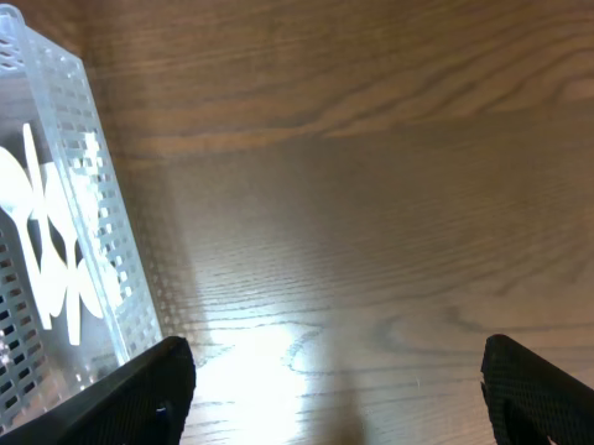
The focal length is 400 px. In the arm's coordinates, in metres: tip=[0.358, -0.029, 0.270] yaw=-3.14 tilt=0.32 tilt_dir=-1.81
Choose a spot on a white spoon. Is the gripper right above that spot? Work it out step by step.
White spoon: at (10, 187)
Spot straight below the gripper: (308, 222)
Error right in the image ~ -0.253 m
Error up in the image ~ 0.032 m
Image right, in the arm's axes = (cos(yaw), sin(yaw)) = (cos(-3.14), sin(-3.14)) = (-1.000, -0.002)
Image up, in the arm's axes = (-sin(yaw), cos(yaw)) = (0.002, -1.000)
Move = error right * image right + error up * image up = -0.253 * (-1.000, -0.002) + 0.032 * (0.002, -1.000) = (0.253, -0.031) m
Goal = tip + move = (0.358, -0.029) + (0.253, -0.031) = (0.611, -0.060) m
Distance to move = sqrt(0.253**2 + (-0.031)**2) = 0.255 m
Lined up (within 0.02 m)? 0.255 >= 0.02, so no
